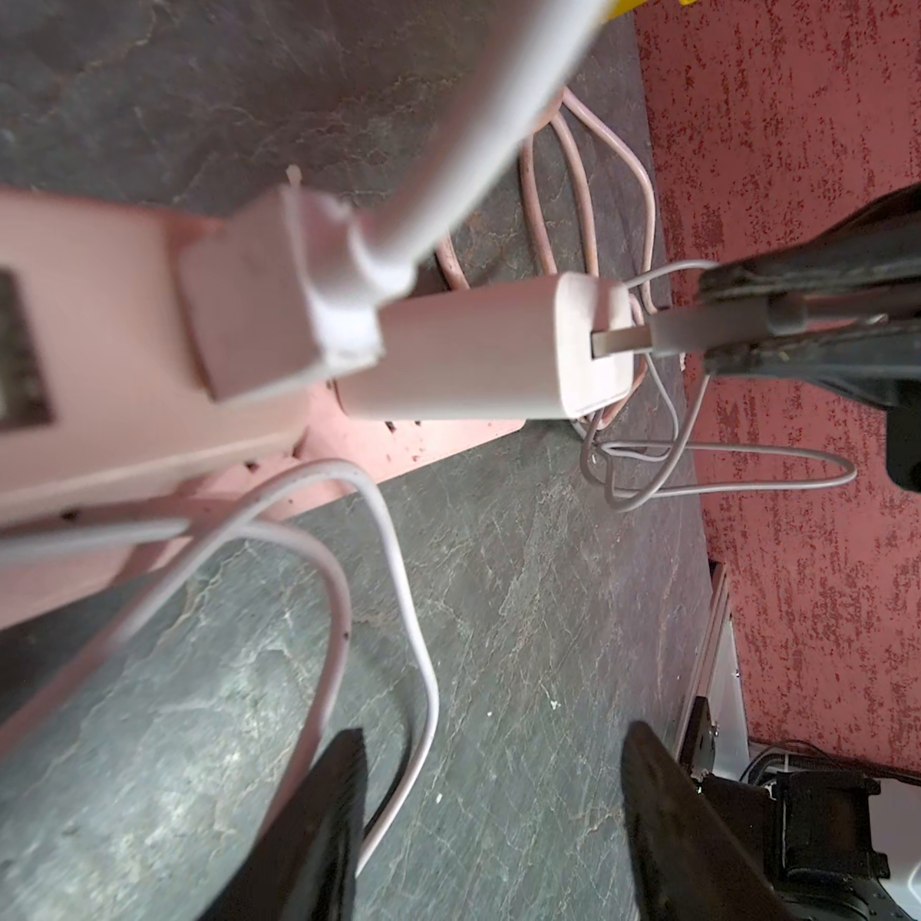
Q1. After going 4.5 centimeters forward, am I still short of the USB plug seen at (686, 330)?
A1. no

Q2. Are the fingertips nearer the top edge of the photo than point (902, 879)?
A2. Yes.

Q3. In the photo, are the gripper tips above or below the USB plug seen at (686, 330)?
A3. The gripper tips appear below the USB plug seen at (686, 330) in the photo.

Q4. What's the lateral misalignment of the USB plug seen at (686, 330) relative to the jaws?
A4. 3.5 centimeters right, more or less.

